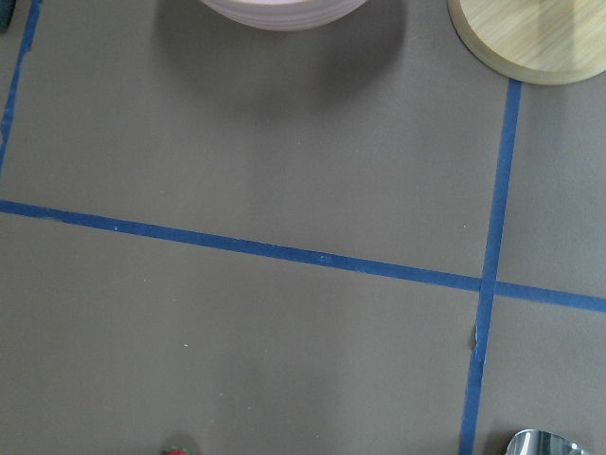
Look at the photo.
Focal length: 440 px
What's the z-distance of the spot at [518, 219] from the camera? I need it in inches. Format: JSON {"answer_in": 12.9}
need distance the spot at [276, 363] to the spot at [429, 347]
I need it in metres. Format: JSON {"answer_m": 0.115}
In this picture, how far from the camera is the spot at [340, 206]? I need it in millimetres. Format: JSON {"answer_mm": 337}
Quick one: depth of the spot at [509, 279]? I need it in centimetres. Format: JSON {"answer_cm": 32.3}
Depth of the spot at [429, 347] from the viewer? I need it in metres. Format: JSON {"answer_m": 0.324}
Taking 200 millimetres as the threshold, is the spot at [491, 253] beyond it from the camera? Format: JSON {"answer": true}
